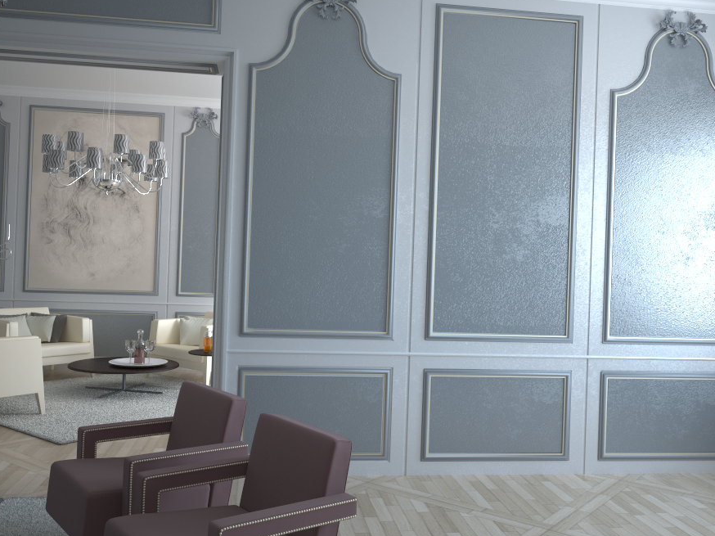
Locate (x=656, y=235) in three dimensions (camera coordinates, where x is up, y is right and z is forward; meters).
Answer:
(0.19, 1.71, 4.15)

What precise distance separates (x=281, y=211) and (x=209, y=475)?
1.76m

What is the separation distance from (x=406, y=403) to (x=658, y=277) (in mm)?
1620

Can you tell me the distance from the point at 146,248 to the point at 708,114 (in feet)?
17.2

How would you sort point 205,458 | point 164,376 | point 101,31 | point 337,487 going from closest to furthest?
point 337,487, point 205,458, point 101,31, point 164,376

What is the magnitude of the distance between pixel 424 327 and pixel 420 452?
68 centimetres

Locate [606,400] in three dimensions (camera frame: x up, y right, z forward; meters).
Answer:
(-0.75, 1.41, 4.11)

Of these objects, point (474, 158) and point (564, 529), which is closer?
point (564, 529)

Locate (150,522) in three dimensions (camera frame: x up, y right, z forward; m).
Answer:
(-0.75, -0.61, 2.17)

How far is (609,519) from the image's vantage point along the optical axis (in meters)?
3.38

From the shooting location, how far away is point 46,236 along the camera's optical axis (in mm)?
7172

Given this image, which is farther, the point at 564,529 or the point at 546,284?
the point at 546,284

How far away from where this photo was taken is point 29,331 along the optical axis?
6537 millimetres

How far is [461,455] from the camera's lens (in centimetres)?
401

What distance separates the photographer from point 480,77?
400 cm

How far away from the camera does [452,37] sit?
3.97 metres

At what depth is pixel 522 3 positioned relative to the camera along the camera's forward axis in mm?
4020

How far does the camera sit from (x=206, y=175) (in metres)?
7.37

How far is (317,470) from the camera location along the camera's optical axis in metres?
2.17

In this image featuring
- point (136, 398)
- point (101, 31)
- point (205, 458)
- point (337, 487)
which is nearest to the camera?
point (337, 487)

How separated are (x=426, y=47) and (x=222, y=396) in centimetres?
224

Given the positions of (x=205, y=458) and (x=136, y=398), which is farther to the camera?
(x=136, y=398)

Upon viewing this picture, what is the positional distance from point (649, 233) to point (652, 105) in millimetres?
736
